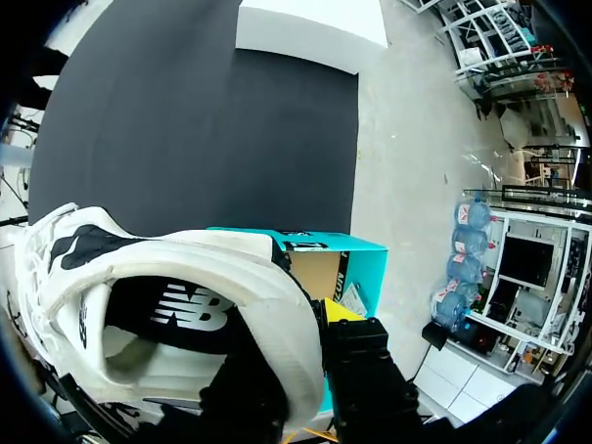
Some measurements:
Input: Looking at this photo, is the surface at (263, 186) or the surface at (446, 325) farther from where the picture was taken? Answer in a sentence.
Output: Depth comparison of the surface at (263, 186) and the surface at (446, 325): the farther is the surface at (446, 325).
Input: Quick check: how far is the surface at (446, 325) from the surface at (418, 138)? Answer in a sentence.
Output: The surface at (446, 325) and the surface at (418, 138) are 1950 mm apart.
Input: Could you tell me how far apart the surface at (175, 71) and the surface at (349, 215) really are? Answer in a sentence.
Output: From the surface at (175, 71) to the surface at (349, 215) it is 522 mm.
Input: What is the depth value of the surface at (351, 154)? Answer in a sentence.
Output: The camera is separated from the surface at (351, 154) by 436 mm.
